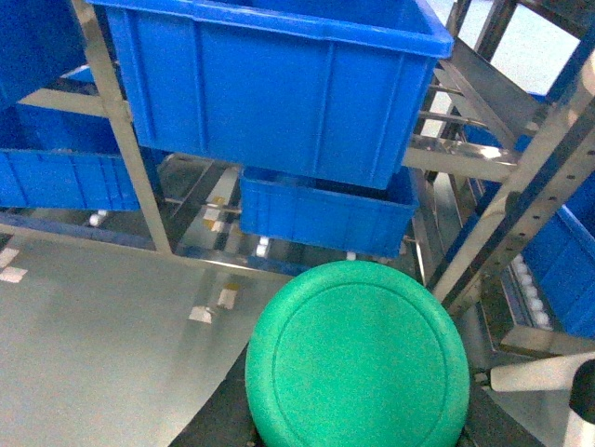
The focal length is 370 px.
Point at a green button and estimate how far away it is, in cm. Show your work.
Location: (357, 358)
Opposite edges: (246, 353), (466, 353)
Size in pixels = 466 − 246 = 220 px
Actual size ≈ 4.1 cm
Depth = focal length × actual size ÷ size in pixels = 370 × 4.1 ÷ 220 = 6.9 cm
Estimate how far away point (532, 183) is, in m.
0.659
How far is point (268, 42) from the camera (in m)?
0.344
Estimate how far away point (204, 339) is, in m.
1.016
